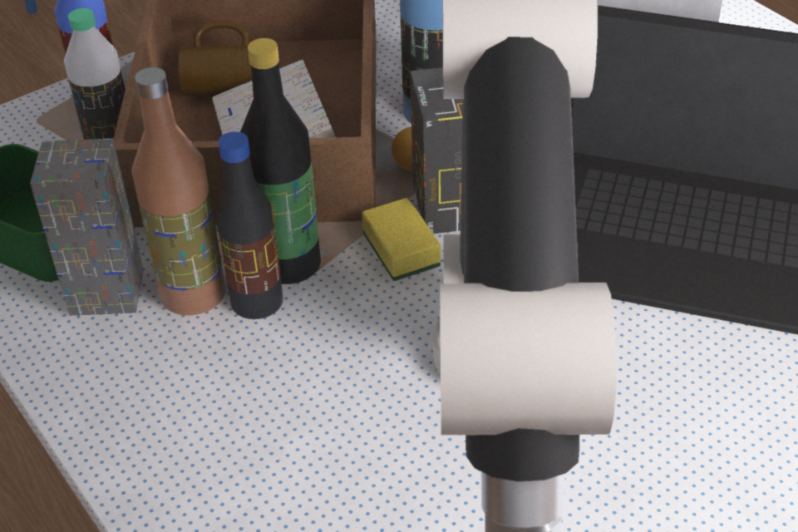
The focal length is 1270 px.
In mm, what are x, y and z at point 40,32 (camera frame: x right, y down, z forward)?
(-959, -626, 3395)

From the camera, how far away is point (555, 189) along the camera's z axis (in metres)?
0.861

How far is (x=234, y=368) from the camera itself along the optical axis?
4.510 ft

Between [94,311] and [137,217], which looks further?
[137,217]

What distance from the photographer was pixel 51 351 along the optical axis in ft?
4.596

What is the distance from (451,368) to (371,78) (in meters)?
0.826

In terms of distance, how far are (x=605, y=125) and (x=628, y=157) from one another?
0.051 meters

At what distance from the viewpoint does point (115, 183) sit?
4.446 feet

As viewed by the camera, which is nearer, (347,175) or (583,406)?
(583,406)

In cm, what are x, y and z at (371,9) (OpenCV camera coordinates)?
(-3.5, -33.5, 166.1)

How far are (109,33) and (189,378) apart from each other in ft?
1.817

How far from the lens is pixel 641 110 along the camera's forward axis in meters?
1.532

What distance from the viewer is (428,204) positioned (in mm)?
1487

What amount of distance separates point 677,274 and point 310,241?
0.419 m

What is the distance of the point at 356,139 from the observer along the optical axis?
1464 mm

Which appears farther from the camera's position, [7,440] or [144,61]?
[7,440]

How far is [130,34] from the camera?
3.375 meters
